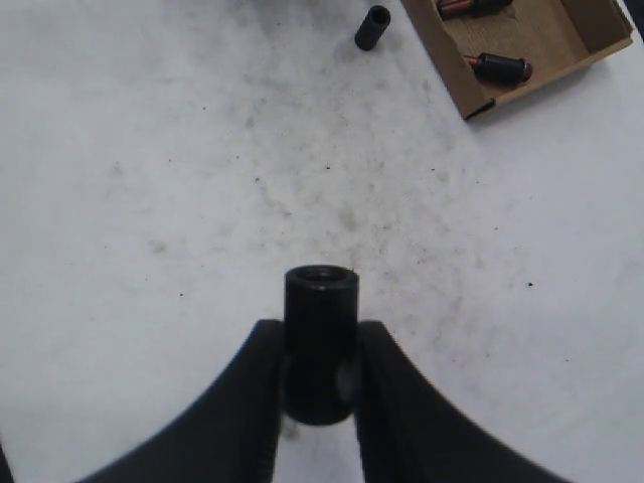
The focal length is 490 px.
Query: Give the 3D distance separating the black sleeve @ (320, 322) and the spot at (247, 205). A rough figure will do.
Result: From the black sleeve @ (320, 322) to the spot at (247, 205) it is 25 cm.
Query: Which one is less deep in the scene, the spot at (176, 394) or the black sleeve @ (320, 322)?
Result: Of the spot at (176, 394) and the black sleeve @ (320, 322), the camera is closer to the black sleeve @ (320, 322).
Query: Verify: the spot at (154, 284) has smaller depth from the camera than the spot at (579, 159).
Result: Yes
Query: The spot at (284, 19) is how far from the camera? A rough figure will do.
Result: The spot at (284, 19) has a depth from the camera of 38 cm.
